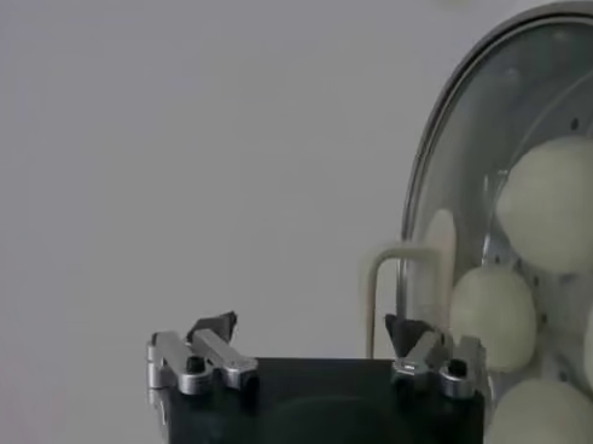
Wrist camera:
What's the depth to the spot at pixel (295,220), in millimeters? 448 millimeters.
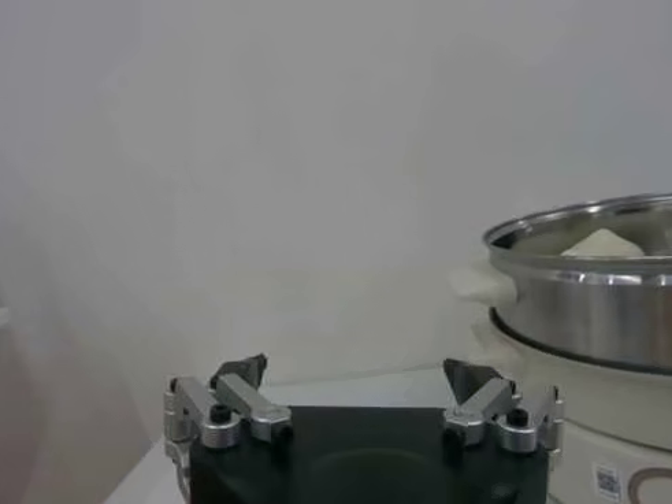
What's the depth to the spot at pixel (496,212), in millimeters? 615 millimeters.
